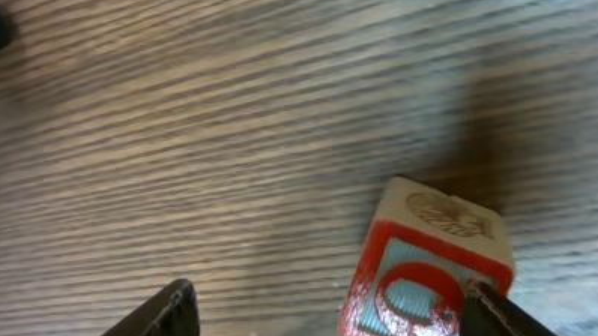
Question: What's the depth of pixel (347, 284) in this frame? (Unit: mm) Roughly is fine.
Answer: 141 mm

Question: How far back from the lens is pixel (18, 134)? (Unit: mm) Roughly is fine.
Answer: 174 mm

Question: Of pixel (496, 288) and pixel (173, 228), which one is farther from the camera?
Answer: pixel (173, 228)

Question: Find the distance between pixel (440, 174) and the camera. (Unit: mm) Roughly is fine.
Answer: 124 mm

